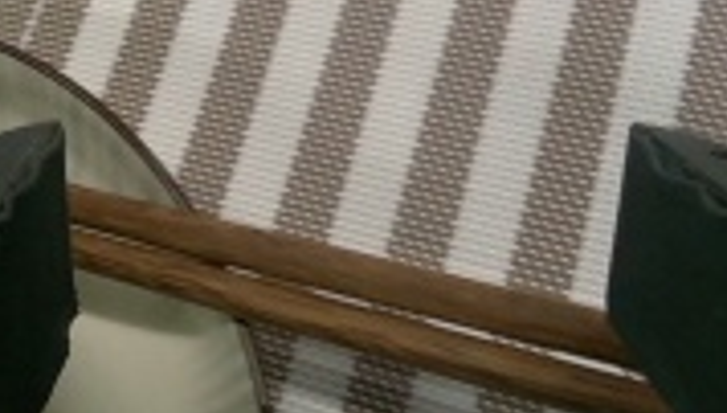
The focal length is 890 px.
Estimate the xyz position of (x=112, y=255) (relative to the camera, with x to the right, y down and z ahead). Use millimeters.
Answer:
(-40, 8, 139)

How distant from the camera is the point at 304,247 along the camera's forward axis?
0.136 m

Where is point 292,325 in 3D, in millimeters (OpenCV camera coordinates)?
(-11, 18, 138)

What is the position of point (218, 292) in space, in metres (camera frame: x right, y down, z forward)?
(-0.023, 0.013, 0.139)

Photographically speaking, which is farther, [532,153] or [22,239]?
[532,153]

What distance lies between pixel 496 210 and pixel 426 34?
3.9 cm

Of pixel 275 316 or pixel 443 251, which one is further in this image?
pixel 443 251

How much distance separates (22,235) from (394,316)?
2.51 inches

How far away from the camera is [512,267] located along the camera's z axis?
17.1 cm

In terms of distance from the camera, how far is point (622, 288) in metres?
0.095

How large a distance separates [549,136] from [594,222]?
1.8 centimetres

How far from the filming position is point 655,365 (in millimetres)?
92

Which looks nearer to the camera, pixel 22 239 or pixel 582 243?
pixel 22 239

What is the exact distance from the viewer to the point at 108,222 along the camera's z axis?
0.456 ft

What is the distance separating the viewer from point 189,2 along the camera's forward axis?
0.190 meters

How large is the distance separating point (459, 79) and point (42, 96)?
8.2 cm

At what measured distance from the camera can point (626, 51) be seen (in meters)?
0.179

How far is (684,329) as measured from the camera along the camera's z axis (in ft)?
0.283

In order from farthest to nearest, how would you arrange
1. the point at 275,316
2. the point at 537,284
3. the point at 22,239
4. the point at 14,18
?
the point at 14,18
the point at 537,284
the point at 275,316
the point at 22,239

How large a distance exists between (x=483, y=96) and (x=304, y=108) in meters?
0.036

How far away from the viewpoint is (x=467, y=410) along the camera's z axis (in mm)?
166

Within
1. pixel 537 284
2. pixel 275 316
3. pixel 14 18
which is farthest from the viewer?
pixel 14 18
